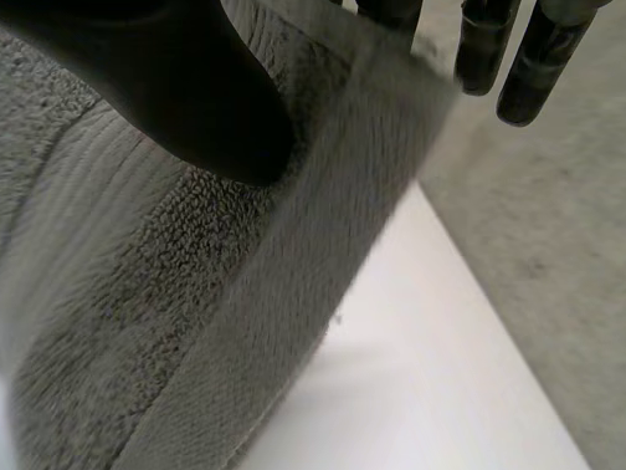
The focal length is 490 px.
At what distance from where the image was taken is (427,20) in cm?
73.2

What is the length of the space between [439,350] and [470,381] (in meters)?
0.047

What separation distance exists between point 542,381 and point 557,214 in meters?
0.204

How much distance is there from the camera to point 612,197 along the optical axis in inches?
21.60

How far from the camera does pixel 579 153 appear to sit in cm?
57.7

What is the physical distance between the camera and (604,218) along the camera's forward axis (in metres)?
0.553

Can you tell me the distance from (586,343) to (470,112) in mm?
335

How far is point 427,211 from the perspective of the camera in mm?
687

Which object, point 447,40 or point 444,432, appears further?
point 447,40

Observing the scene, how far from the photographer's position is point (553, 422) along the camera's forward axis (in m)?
0.555

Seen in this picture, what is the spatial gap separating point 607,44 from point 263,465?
0.585 metres

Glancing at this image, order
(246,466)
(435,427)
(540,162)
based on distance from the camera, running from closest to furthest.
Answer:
(246,466) → (435,427) → (540,162)

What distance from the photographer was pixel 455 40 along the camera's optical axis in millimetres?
698

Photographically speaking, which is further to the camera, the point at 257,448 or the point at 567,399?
the point at 567,399

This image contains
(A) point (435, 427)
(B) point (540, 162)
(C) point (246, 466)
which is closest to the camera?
(C) point (246, 466)

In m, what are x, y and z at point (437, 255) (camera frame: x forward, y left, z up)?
(0.628, -0.161, -0.026)

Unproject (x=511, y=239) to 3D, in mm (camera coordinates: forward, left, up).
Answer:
(627, -257, -6)

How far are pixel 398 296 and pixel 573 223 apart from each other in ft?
0.780

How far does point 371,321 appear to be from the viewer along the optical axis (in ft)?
1.595

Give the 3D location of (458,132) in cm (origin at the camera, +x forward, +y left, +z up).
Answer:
(68.8, -20.7, 14.5)

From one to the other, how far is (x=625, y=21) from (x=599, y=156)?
15.7 cm

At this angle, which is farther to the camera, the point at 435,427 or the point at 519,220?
the point at 519,220

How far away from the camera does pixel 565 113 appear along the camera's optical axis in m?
0.590
